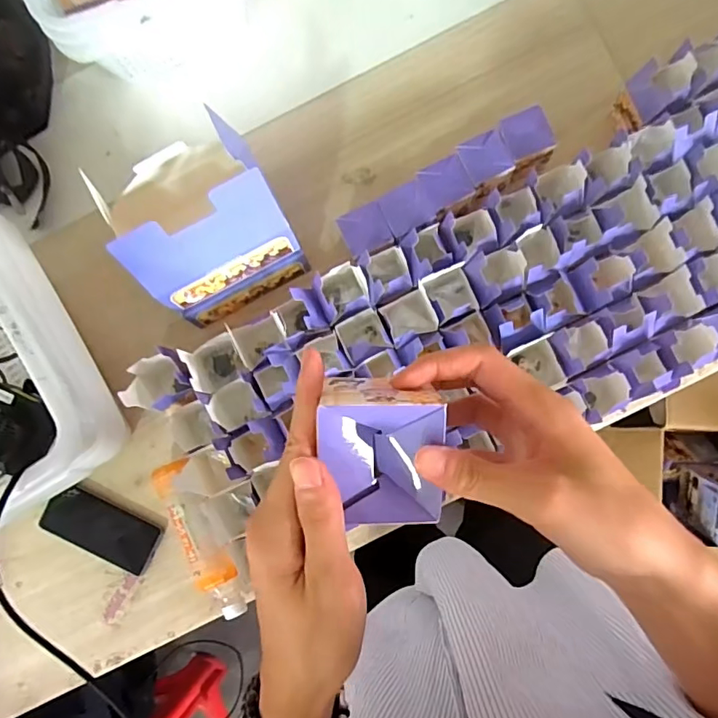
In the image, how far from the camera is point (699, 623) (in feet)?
0.716

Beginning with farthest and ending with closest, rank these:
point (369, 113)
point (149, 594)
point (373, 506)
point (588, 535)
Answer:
1. point (369, 113)
2. point (149, 594)
3. point (373, 506)
4. point (588, 535)

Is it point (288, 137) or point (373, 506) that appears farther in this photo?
point (288, 137)

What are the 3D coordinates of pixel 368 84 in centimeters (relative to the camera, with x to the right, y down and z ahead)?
(1.7, -36.8, 79.0)

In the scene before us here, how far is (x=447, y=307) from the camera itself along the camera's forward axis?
27.28 inches

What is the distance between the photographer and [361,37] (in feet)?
2.698

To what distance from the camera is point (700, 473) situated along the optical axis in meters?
1.093

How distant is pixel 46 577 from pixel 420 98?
2.823 ft

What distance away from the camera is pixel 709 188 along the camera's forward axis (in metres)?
0.645

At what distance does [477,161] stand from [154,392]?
521 mm

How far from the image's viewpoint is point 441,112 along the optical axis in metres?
0.791

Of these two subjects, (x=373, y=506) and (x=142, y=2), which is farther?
(x=142, y=2)

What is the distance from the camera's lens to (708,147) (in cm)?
68.8

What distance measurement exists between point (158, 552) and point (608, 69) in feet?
3.034

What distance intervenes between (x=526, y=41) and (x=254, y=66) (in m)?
0.380

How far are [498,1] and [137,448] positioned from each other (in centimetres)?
81.3

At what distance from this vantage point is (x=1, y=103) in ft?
2.735

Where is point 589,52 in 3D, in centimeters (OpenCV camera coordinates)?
(32.4, -41.3, 78.0)

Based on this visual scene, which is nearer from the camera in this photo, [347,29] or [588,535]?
[588,535]

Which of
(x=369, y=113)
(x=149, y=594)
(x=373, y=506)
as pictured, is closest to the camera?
(x=373, y=506)

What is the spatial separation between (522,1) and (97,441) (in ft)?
2.631

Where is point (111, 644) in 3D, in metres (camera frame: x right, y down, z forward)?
(-0.349, 0.410, 0.700)

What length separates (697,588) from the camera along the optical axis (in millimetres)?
210
